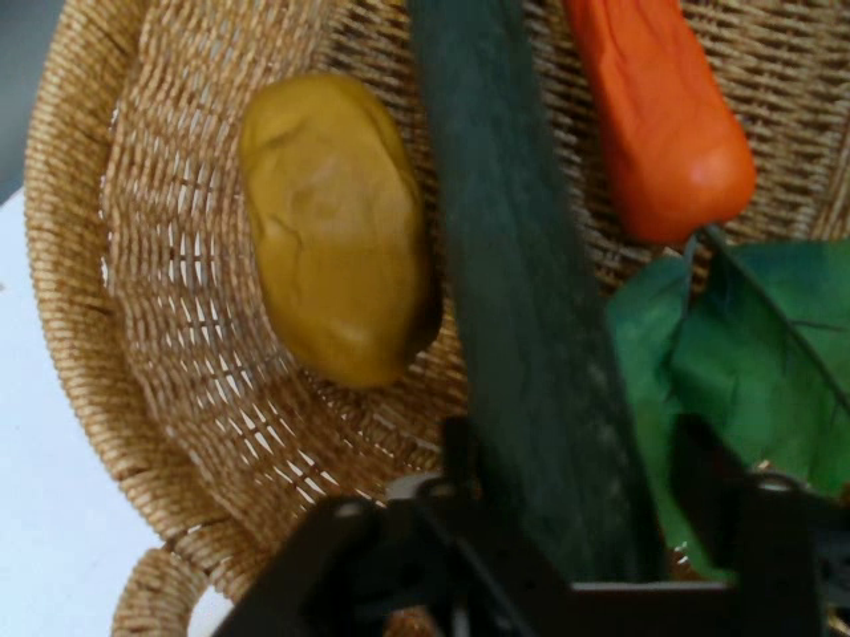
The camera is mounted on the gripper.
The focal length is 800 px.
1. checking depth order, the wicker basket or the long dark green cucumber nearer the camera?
the long dark green cucumber
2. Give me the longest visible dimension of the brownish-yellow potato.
9.3 cm
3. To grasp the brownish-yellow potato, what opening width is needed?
4.9 cm
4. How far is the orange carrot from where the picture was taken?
22.9 cm
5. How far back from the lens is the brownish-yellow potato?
22.2 cm
